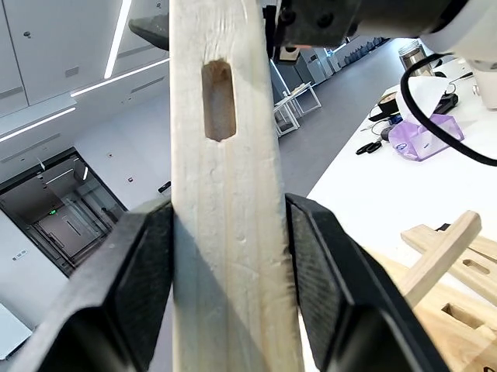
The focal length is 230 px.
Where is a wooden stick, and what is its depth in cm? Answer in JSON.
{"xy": [237, 323], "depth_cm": 7.2}
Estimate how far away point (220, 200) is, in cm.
8.1
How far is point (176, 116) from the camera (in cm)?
9.0
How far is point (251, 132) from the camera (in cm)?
8.7
